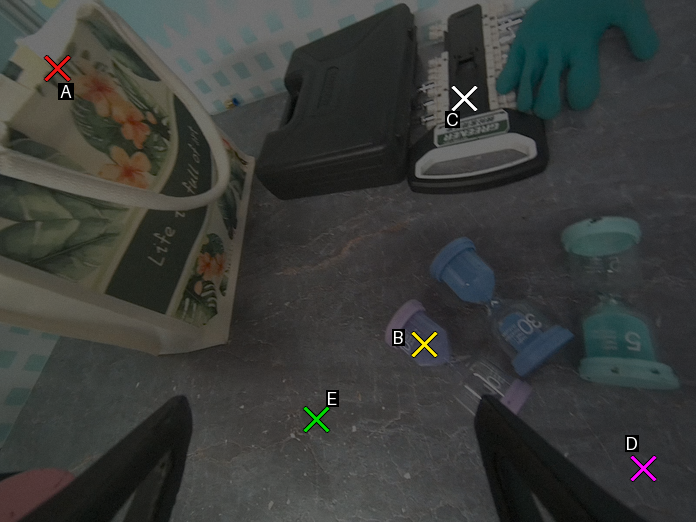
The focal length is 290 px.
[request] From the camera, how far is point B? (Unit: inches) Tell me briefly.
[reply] Point B sits about 9.1 inches away.
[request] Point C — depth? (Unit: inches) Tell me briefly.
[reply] 13.3 inches.
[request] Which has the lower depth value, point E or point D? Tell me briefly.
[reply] Point D is nearer the lens.
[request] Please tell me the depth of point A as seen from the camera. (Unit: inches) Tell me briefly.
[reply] It's about 8.1 inches away.
